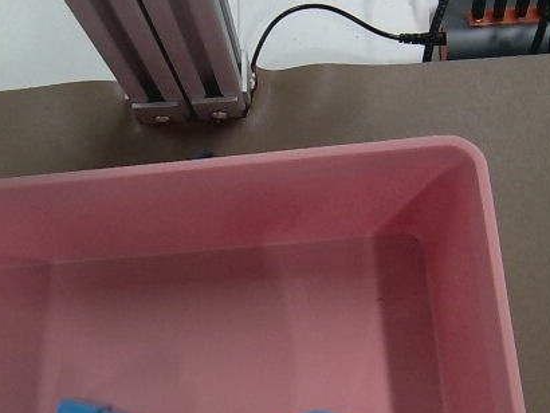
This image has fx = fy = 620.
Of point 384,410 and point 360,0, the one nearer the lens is point 384,410.
